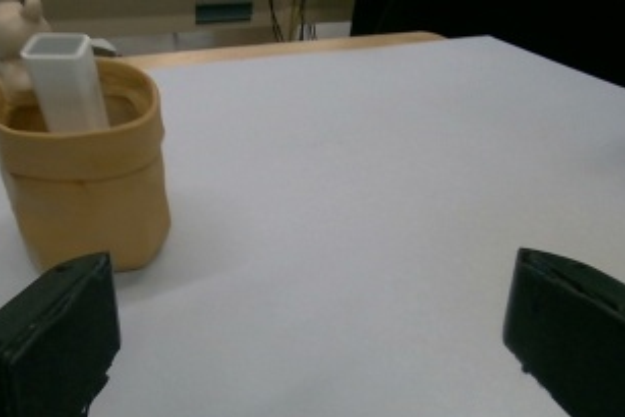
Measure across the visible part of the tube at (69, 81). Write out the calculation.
Real size: about 2.3 cm
Endpoints: (34, 89), (96, 76)
Apparent size = sqrt((96 - 34)^2 + (89 - 76)^2) = 63 px
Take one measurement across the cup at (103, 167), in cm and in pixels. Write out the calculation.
Real size: about 6.2 cm
Endpoints: (4, 188), (162, 155)
Apparent size = sqrt((162 - 4)^2 + (188 - 155)^2) = 161 px
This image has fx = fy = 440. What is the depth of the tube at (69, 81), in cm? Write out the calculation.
Distance = focal length * real size / apparent size = 440 * 2.3 / 63 = 16.1 cm
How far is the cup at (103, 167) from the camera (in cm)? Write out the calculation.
Distance = focal length * real size / apparent size = 440 * 6.2 / 161 = 16.9 cm
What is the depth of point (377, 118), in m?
0.373
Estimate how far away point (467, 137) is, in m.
0.363
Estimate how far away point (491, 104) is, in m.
0.423
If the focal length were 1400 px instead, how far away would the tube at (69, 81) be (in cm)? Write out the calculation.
Distance = focal length * real size / apparent size = 1400 * 2.3 / 63 = 51.1 cm
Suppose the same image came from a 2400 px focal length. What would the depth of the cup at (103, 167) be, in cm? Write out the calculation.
Distance = focal length * real size / apparent size = 2400 * 6.2 / 161 = 92.4 cm
